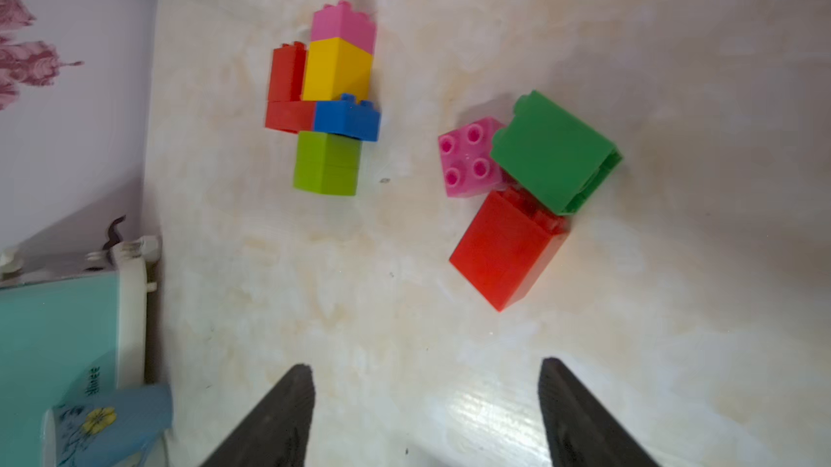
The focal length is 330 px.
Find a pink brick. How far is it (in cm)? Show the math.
Pixel: (337, 22)
Endpoints: (313, 17), (375, 31)
Size in the image = √((375 − 313)² + (31 − 17)²) = 64 px
True size ≈ 4.2 cm
Depth = focal length × true size / size in the image = 330 × 4.2 / 64 = 21.7 cm
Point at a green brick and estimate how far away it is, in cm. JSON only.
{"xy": [560, 159], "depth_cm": 12.9}
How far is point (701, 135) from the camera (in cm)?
12.8
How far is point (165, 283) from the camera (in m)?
0.459
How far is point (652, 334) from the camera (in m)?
0.135
